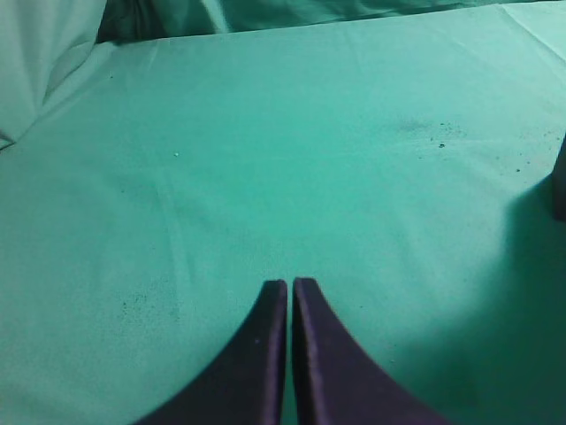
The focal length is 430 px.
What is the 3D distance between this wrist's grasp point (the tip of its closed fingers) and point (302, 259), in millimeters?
183

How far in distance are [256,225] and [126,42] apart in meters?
0.41

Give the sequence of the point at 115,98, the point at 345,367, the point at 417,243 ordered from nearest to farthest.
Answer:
the point at 345,367, the point at 417,243, the point at 115,98

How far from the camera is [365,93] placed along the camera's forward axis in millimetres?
450

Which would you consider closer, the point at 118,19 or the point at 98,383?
the point at 98,383

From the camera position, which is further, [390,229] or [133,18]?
[133,18]

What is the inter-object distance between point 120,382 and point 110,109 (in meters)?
0.31

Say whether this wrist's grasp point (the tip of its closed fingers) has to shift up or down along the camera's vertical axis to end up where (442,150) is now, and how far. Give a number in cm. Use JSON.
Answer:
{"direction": "up", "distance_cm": 7.2}

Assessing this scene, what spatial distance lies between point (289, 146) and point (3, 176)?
0.852 feet

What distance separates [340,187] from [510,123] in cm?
17.2

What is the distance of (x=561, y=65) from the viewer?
459mm

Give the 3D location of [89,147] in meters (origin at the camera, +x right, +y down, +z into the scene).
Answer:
(-0.186, -0.049, 0.422)

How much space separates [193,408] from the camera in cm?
6.3

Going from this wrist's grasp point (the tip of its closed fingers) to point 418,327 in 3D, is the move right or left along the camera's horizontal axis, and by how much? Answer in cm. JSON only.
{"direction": "right", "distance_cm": 7.8}

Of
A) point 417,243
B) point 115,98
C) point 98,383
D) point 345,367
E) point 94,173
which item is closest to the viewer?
point 345,367

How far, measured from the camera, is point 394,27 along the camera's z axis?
21.91 inches

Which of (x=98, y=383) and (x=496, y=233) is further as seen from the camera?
(x=496, y=233)

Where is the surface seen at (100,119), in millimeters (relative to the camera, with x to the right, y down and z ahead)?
(-190, -82, 457)

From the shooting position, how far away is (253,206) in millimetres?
345

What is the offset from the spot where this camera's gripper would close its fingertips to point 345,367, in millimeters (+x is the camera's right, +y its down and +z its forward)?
(9, -2, -45)

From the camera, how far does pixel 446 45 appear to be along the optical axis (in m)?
0.51

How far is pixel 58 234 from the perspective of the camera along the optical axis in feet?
1.13

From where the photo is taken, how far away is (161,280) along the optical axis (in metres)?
0.30

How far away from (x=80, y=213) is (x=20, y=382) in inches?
5.37

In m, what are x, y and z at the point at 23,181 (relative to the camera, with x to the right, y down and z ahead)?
(-0.230, -0.014, 0.389)

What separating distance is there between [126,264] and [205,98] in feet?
0.73

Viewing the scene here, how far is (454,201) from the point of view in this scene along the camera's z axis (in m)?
0.33
